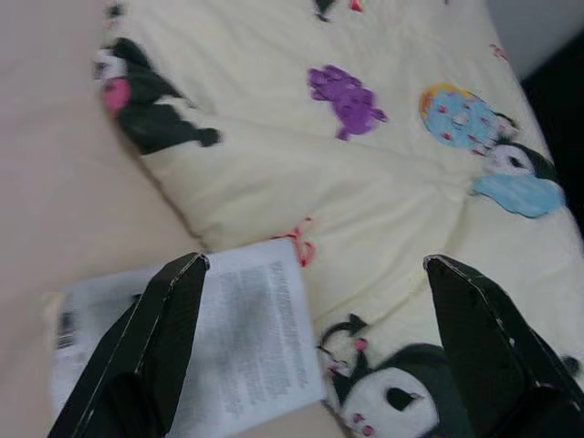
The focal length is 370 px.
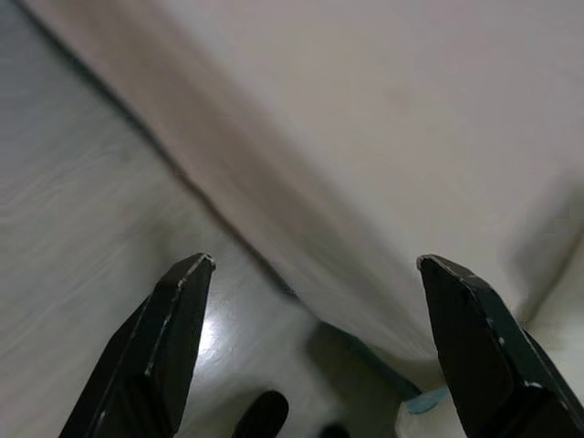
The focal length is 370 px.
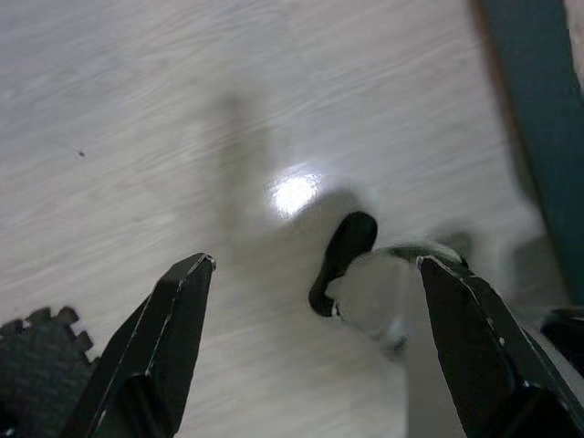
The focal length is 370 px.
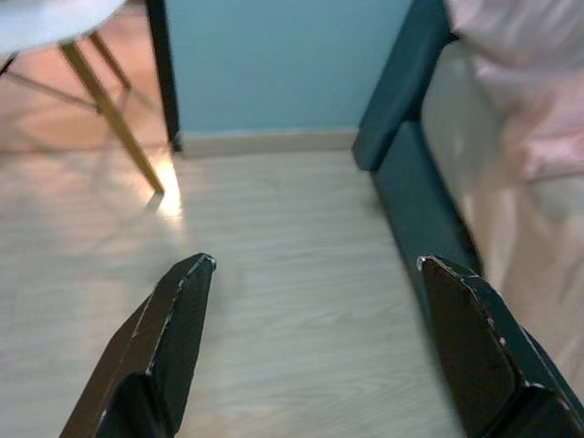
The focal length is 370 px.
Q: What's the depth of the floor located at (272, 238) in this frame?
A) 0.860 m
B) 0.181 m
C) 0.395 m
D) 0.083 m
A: A
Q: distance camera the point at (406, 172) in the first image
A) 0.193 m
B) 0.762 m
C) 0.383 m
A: C
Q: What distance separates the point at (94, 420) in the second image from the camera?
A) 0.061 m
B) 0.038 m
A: A
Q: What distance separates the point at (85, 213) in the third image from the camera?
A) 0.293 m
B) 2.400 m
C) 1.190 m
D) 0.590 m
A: D
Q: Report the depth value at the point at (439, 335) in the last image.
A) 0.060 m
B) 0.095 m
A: B
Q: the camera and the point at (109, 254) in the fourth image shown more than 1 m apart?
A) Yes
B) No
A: B
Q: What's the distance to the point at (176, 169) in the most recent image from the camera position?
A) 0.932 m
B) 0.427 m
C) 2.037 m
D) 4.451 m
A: A
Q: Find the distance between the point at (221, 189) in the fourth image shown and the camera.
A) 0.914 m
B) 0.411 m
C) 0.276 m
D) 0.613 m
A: A
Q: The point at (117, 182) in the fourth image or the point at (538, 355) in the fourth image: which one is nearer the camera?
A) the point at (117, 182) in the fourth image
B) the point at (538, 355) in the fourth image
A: B
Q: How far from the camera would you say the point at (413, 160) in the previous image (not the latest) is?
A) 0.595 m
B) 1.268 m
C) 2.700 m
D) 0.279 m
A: A
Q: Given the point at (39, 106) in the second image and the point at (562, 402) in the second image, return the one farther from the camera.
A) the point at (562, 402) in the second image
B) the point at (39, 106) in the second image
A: B
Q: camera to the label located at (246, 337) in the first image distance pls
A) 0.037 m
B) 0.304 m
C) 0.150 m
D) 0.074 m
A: B
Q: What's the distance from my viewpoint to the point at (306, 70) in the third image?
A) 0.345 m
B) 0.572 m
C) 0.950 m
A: B
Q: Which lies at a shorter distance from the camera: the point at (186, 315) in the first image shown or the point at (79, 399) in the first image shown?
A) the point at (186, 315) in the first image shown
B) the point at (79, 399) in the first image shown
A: B
